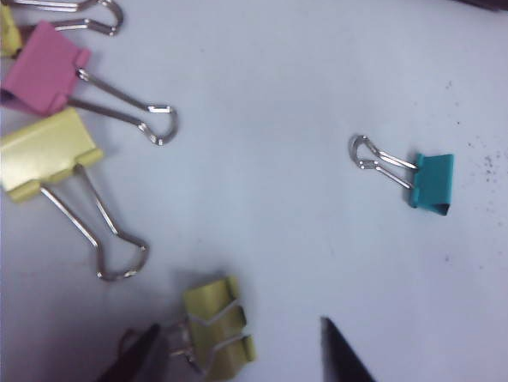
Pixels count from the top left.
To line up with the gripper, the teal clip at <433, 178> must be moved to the left in this image.
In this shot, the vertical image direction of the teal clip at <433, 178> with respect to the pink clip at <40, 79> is down.
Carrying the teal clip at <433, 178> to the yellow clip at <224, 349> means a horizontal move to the left in the frame.
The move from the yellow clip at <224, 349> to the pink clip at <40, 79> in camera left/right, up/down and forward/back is 0.05 m to the left, 0.07 m up and 0.00 m forward.
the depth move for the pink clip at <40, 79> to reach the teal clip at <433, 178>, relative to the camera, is farther
